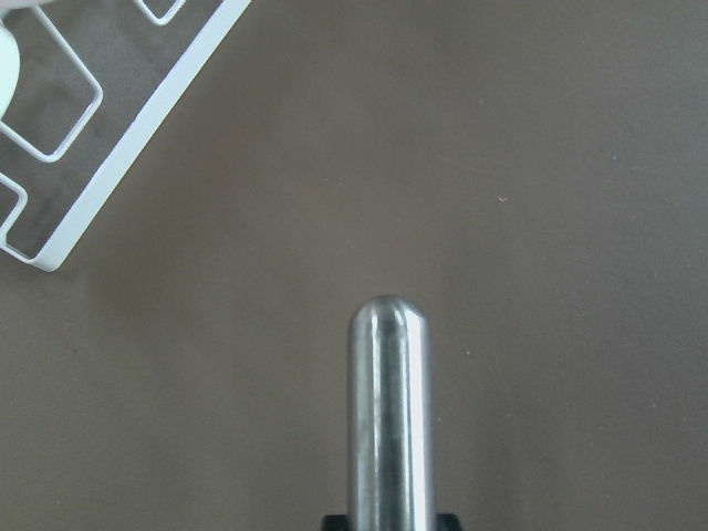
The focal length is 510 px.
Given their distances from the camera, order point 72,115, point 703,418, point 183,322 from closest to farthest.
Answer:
point 703,418, point 183,322, point 72,115

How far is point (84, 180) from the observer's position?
0.245m

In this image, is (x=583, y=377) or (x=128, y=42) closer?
(x=583, y=377)

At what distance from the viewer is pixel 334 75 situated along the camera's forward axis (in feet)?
0.816

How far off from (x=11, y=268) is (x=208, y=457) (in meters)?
0.131

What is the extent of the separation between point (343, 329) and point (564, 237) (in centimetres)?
9.9

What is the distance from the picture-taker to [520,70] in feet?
0.783

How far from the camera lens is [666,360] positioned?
0.195 metres

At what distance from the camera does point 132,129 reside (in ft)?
0.785

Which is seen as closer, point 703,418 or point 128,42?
point 703,418

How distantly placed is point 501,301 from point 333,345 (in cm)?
7.1

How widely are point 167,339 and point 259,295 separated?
0.142ft

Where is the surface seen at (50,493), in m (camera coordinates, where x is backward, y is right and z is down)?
(-0.207, -0.123, 0.091)

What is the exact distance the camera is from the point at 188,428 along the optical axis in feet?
0.684

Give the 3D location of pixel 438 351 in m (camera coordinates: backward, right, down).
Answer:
(-0.206, 0.034, 0.033)

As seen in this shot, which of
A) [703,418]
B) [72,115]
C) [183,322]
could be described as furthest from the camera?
[72,115]

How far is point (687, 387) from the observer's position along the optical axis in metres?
0.191

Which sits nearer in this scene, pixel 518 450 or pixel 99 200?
pixel 518 450

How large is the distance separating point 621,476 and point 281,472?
126 millimetres

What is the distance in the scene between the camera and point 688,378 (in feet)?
0.630

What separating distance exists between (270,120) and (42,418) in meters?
0.165

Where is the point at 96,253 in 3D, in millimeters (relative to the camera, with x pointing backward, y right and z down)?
(-235, -118, -7)

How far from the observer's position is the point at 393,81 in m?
0.244
